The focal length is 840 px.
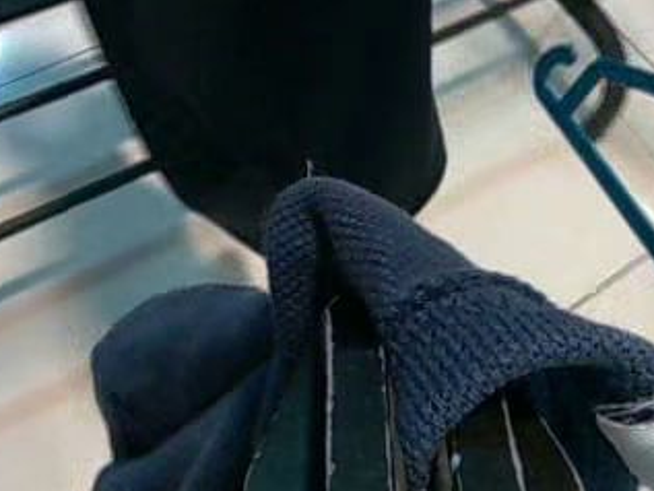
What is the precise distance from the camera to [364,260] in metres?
0.090

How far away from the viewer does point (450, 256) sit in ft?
0.294

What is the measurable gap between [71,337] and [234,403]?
2.436 ft

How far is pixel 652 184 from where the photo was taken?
0.978 meters

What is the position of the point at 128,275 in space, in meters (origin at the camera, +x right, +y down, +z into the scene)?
(-0.203, 0.030, 0.853)

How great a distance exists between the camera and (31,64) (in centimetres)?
93.3

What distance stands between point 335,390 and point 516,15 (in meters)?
1.039

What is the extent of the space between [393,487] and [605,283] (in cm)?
91.0

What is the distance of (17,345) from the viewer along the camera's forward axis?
817 mm

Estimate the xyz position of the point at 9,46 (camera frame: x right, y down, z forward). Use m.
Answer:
(-0.366, -0.229, 0.939)

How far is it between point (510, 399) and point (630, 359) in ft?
0.044

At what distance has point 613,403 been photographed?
82 millimetres

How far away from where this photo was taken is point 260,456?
0.075 meters

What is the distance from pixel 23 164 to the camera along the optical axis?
0.880 m

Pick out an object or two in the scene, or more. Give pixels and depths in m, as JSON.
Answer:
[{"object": "cloth", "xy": [459, 320], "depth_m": 0.078}]
